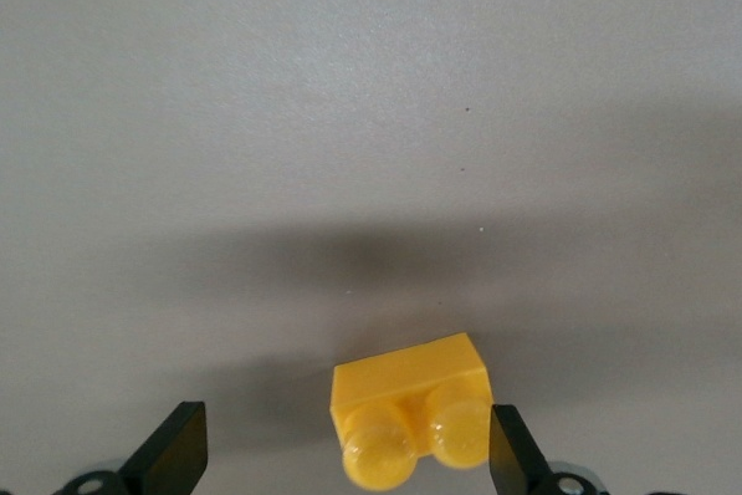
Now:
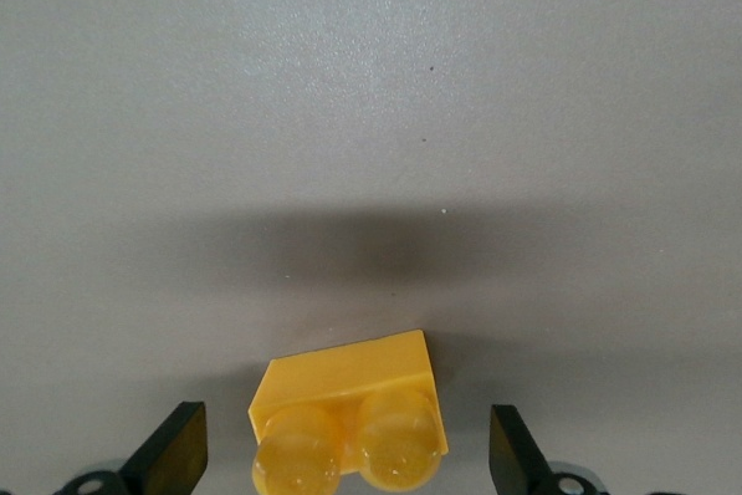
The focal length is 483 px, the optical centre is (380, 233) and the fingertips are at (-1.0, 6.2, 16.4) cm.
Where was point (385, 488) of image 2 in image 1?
[455, 466]
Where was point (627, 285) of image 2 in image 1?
[640, 285]
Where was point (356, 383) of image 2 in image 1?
[418, 380]
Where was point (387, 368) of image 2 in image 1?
[443, 366]
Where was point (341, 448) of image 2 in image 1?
[415, 435]
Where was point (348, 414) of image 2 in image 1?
[416, 406]
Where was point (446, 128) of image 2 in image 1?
[480, 157]
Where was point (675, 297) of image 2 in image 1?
[681, 293]
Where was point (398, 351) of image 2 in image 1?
[450, 351]
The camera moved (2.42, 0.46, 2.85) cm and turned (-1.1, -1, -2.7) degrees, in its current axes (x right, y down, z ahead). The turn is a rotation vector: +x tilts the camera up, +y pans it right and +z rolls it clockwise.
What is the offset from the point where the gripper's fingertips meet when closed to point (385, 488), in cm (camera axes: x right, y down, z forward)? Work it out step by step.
Same point in image 1: (455, 466)
Lens distortion: small
Without the rotation = (455, 466) rotated by (1.1, 1, 2.7) degrees = (452, 459)
Shift in x = 452 - 385 = 67 px
Pixels from centre = 452 - 380 = 72 px
Depth = (focal length · move right - pixels from centre · move ahead) / shift = (483 · 2.42 - 72 · 2.85) / 67 = (1168.86 - 205.2) / 67 = 963.66 / 67 = 14.4 cm
Right of the camera = (x - centre x) · depth / focal length = (385 - 380) · 14.4 / 483 = 0.1 cm
Down from the camera = (y - centre y) · depth / focal length = (488 - 233) · 14.4 / 483 = 7.6 cm
From the fingertips = (right, down, depth) - fingertips = (0.1, 7.6, 14.4) - (-1.0, 6.2, 16.4) = (1.1, 1.4, -2.0) cm
Between the fingers? maybe
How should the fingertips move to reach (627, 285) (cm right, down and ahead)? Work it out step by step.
Same point in image 1: (640, 285)
Lens distortion: small
Without the rotation = (640, 285) rotated by (1.1, 1, 2.7) degrees = (648, 289)
Shift in x = 648 - 627 = 21 px
Pixels from centre = 648 - 380 = 268 px
Depth = (focal length · move right - pixels from centre · move ahead) / shift = (483 · 2.42 - 268 · 2.85) / 21 = (1168.86 - 763.8) / 21 = 405.06 / 21 = 19.3 cm
Right of the camera = (x - centre x) · depth / focal length = (627 - 380) · 19.3 / 483 = 9.9 cm
Down from the camera = (y - centre y) · depth / focal length = (285 - 233) · 19.3 / 483 = 2.1 cm
From the fingertips = (right, down, depth) - fingertips = (9.9, 2.1, 19.3) - (-1.0, 6.2, 16.4) = (10.9, -4.1, 2.9) cm
Between the fingers? no
